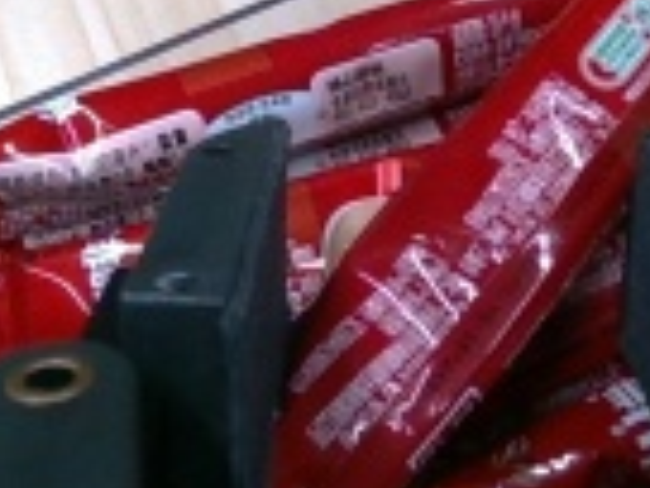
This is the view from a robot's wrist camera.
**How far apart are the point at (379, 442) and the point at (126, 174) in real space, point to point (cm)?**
approximately 4.3 centimetres

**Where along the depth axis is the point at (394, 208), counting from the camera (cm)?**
approximately 10.8 centimetres

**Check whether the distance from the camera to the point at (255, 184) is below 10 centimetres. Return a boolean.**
true

